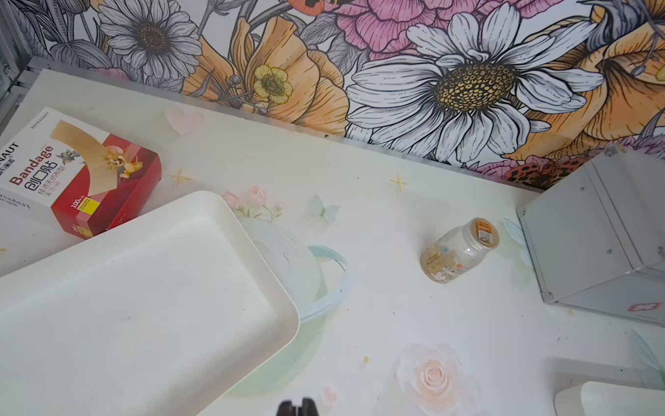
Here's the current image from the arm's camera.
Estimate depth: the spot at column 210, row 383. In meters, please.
About 0.301 m.
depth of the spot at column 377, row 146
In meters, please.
About 0.603 m.
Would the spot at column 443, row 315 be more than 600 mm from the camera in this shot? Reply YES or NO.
NO.
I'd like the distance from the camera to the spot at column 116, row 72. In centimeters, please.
That's 48.0 cm.
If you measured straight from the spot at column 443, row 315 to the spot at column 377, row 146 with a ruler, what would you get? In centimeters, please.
About 29.0 cm.
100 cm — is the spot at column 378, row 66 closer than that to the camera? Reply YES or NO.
YES.
